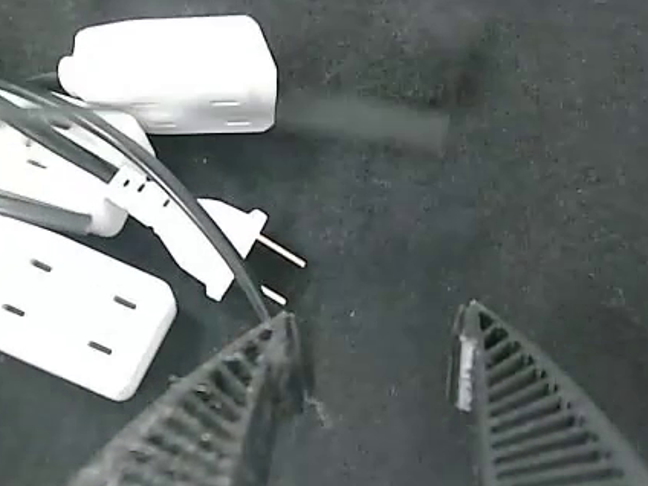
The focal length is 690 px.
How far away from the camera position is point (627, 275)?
0.185m

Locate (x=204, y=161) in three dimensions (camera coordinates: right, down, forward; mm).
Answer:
(-34, -23, 199)

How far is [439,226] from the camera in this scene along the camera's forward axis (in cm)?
19.1

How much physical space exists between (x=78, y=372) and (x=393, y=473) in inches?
3.10

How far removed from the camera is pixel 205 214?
16.8cm

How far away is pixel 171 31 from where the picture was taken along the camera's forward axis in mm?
180

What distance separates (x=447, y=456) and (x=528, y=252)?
0.192 ft

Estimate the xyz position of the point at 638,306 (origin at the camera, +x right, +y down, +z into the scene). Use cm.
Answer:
(8.4, 1.7, 18.2)

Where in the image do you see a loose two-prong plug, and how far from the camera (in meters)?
(239,236), 0.179 meters

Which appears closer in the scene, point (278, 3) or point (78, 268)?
point (78, 268)

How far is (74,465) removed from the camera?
175 millimetres

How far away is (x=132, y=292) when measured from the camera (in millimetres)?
168

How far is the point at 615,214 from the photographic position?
190 mm

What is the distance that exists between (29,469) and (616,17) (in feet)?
0.681

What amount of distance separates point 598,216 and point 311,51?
0.096m

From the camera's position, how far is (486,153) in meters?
0.197

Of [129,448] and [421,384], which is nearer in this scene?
[129,448]

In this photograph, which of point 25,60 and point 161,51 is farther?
point 25,60
